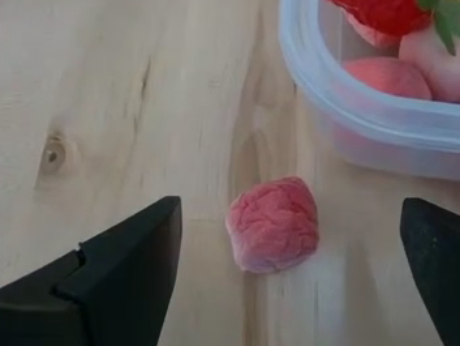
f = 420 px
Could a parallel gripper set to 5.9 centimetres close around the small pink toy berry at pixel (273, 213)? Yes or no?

Yes.

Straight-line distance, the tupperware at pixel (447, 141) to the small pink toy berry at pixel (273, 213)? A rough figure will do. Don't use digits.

Five centimetres.

